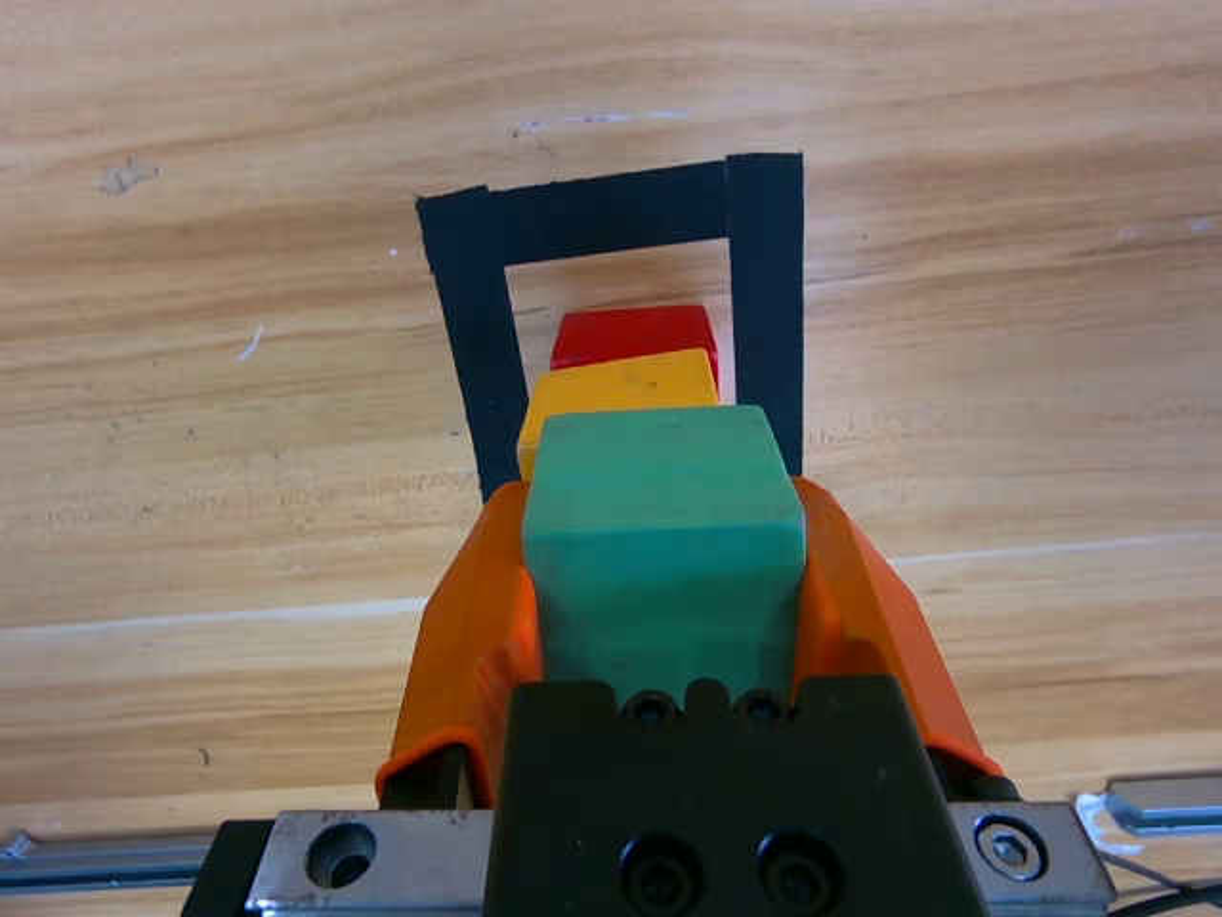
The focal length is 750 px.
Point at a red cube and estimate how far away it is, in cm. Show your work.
Location: (617, 333)
Endpoints: (560, 330), (717, 348)
Span in pixels = √((717 − 560)² + (348 − 330)²) = 158 px
Actual span ≈ 4.3 cm
Depth = focal length × actual span / span in pixels = 750 × 4.3 / 158 = 20.4 cm
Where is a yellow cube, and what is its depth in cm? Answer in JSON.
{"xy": [663, 381], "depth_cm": 16.4}
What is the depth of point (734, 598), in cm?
11.2
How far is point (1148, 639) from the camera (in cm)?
26.2
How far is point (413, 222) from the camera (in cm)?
20.4
